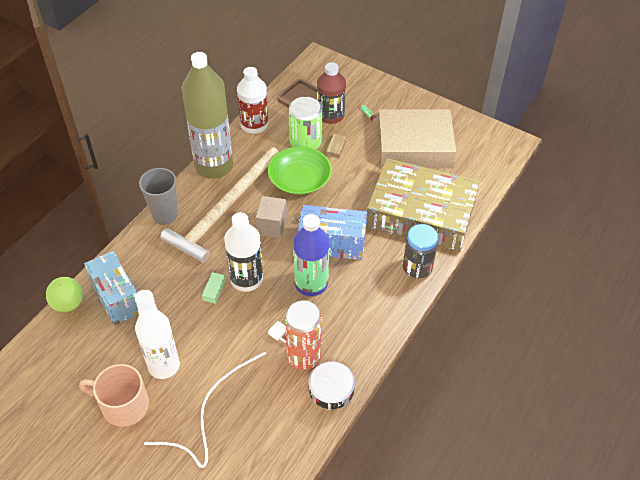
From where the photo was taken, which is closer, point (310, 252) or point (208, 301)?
point (310, 252)

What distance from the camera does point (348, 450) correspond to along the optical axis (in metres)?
2.363

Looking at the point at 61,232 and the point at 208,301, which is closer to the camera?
the point at 208,301

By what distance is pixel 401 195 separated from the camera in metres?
1.751

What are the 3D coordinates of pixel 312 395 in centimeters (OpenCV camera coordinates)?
(-1.4, 28.3, 151.2)

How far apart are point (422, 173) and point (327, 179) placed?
207 mm

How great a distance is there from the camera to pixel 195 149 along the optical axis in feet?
5.923

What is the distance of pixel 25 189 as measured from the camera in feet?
9.629

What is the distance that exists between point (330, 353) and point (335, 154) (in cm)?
51.2

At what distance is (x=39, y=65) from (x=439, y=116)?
137.4 centimetres

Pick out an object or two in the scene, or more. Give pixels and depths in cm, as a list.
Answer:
- bottle (243, 254): 157.9 cm
- bowl (299, 170): 187.5 cm

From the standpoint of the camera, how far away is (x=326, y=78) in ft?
6.189

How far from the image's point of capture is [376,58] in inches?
133.67

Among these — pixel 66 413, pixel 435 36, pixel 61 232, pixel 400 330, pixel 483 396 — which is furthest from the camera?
pixel 435 36

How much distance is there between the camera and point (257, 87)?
6.100 ft

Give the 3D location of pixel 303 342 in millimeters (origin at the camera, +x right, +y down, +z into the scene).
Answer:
(-29, 183, 1483)

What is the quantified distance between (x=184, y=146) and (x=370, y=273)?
5.127 feet

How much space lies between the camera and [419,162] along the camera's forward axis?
1.870 metres
